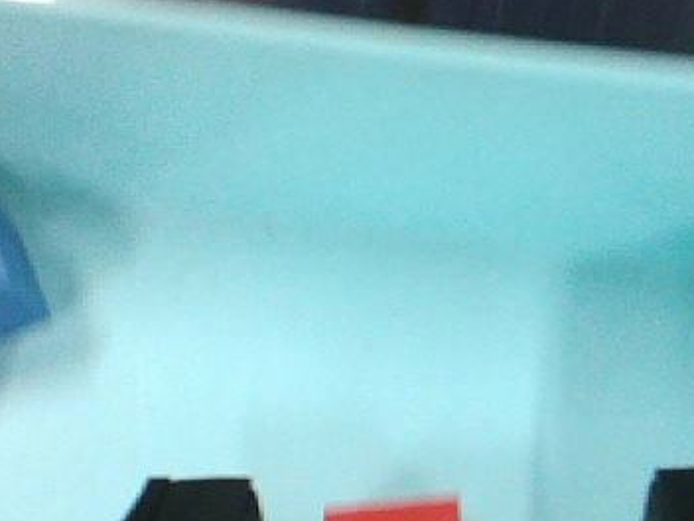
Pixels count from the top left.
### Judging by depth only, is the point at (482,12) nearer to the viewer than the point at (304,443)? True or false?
False.

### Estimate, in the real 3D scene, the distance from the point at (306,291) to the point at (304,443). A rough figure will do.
48 millimetres.

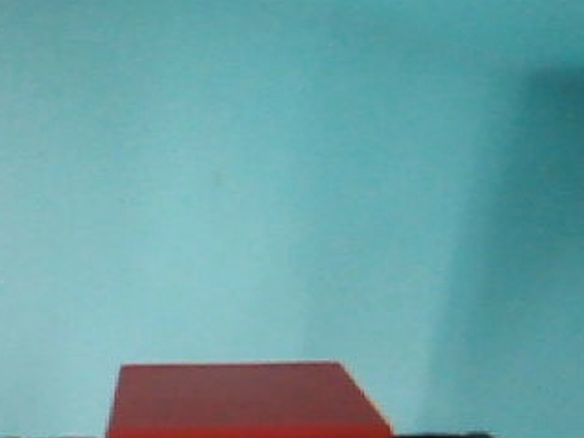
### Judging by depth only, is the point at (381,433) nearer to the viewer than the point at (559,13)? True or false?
True.

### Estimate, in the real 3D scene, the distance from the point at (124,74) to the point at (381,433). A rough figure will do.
108 millimetres.

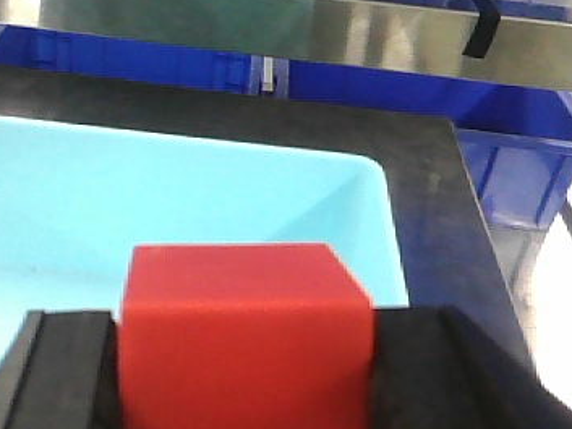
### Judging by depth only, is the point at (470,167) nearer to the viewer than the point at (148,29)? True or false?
False.

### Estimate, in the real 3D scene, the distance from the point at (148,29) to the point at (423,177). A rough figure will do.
242 millimetres.

